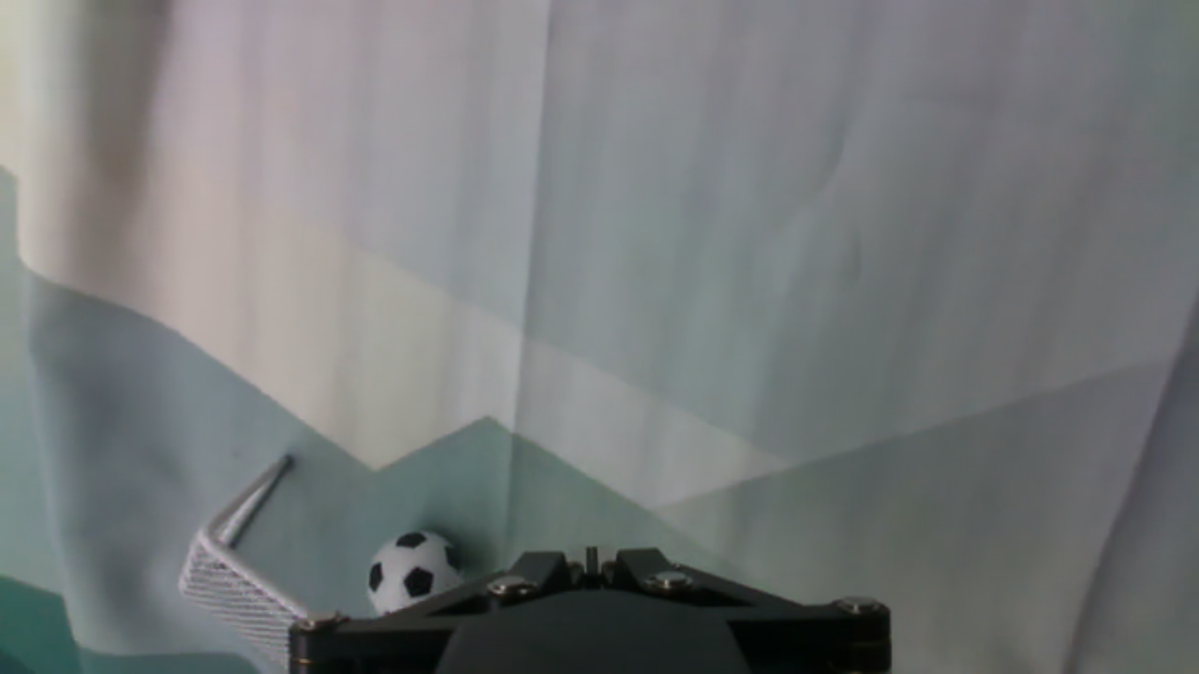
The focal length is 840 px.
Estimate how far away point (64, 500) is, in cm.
34.2
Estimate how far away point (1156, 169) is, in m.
0.26
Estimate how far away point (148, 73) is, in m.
0.29
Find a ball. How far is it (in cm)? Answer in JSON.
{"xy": [418, 562], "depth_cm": 31.1}
